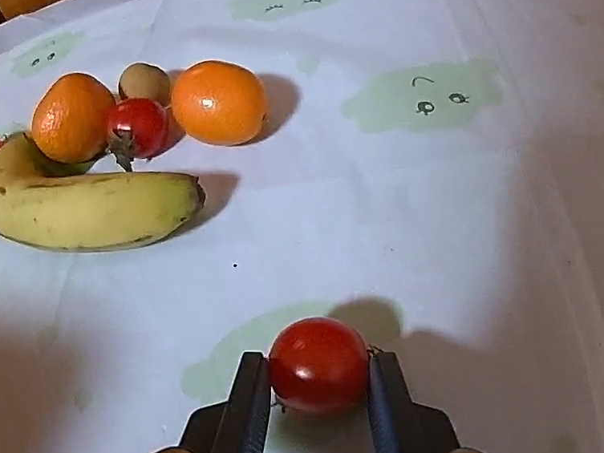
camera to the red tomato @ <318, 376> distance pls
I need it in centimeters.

~10.9cm

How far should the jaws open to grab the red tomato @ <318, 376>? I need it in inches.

~0.9in

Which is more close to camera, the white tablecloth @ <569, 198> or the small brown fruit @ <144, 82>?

the white tablecloth

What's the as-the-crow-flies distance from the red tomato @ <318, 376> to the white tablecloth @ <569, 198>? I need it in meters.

~0.105m

